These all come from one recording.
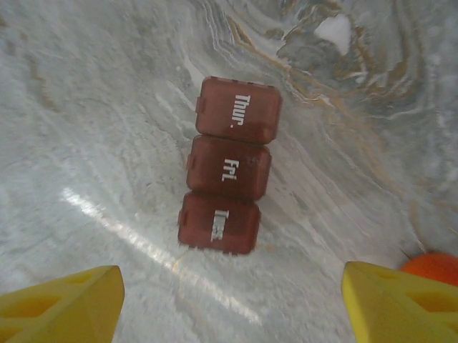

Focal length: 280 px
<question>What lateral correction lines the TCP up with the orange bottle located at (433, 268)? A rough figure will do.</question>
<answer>11 centimetres right</answer>
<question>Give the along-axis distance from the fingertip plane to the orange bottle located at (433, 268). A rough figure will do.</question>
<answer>4 centimetres</answer>
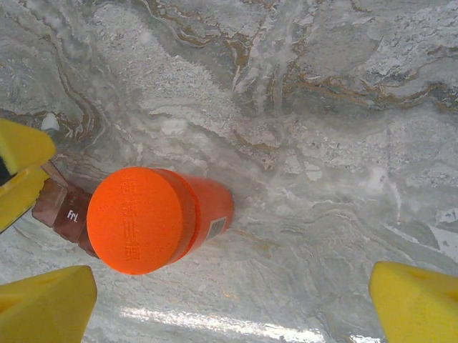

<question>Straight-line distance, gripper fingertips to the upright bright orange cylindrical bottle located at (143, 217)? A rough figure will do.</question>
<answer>6 centimetres</answer>
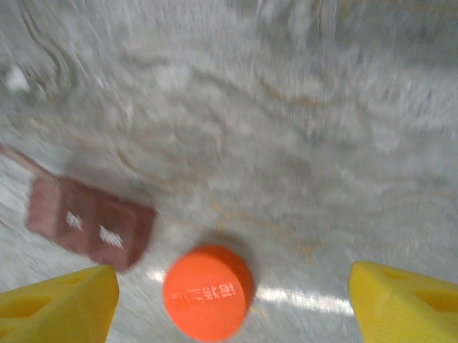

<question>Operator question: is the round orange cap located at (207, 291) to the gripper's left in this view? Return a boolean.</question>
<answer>true</answer>
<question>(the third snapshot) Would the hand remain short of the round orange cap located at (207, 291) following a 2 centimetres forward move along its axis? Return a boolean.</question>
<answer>true</answer>
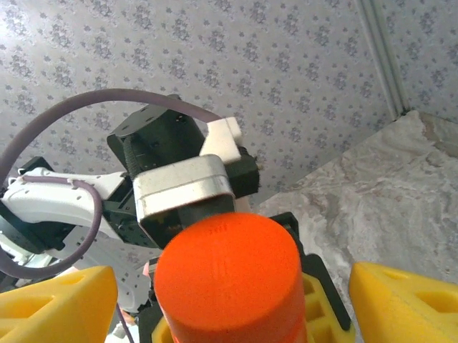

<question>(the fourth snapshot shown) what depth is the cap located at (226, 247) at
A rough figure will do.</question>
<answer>10 centimetres</answer>
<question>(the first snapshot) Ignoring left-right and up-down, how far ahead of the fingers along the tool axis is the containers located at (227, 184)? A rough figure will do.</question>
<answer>5 centimetres</answer>
